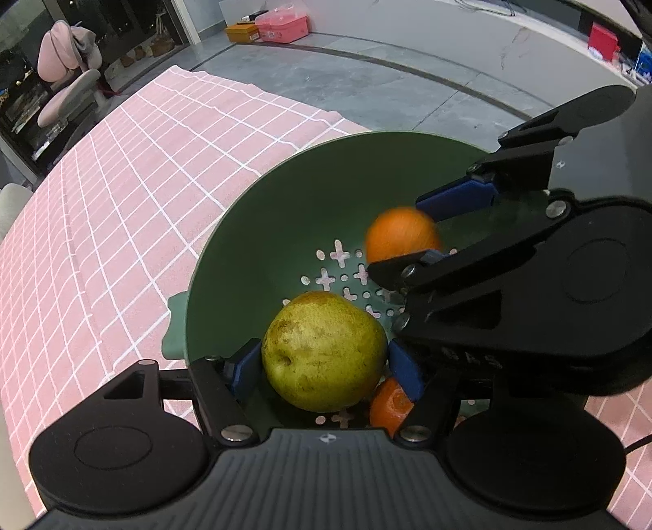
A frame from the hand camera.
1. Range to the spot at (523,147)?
It's roughly 10.5 cm from the lens.
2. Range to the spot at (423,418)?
It's roughly 6.6 cm from the lens.
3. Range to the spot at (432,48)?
It's roughly 107.3 cm from the lens.
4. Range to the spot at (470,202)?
It's roughly 14.4 cm from the lens.
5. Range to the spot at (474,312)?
It's roughly 7.1 cm from the lens.
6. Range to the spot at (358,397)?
It's roughly 12.9 cm from the lens.
